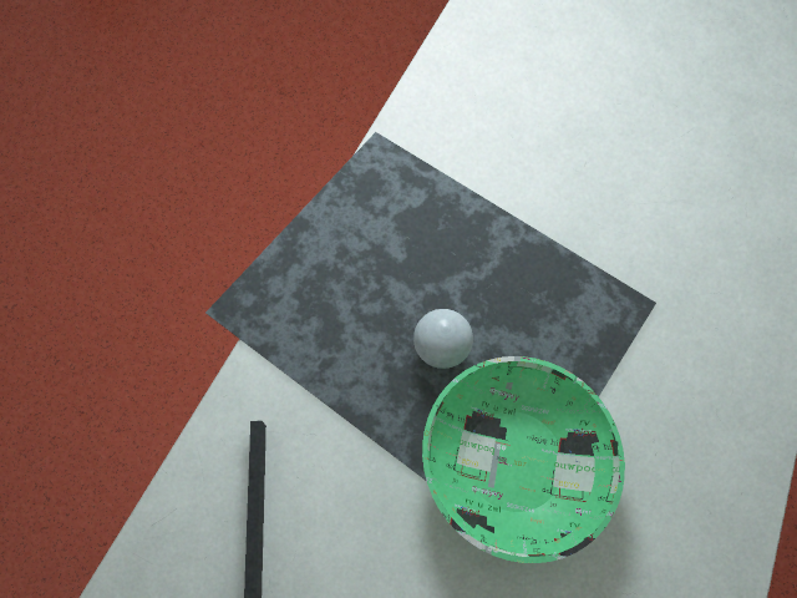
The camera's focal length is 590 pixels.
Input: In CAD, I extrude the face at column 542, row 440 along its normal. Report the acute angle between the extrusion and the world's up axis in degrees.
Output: 0°
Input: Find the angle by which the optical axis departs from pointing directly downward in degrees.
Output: 23°
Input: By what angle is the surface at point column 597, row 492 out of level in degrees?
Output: 50°
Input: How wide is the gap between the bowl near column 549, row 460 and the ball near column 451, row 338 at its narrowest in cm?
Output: 1.5 cm
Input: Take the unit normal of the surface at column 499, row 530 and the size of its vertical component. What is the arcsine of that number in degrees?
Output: 49°
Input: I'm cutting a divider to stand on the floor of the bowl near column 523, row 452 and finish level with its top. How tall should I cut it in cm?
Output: 4.2 cm
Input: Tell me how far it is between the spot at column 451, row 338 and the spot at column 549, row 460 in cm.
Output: 14.5 cm
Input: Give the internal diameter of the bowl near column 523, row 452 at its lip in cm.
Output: 16.4 cm
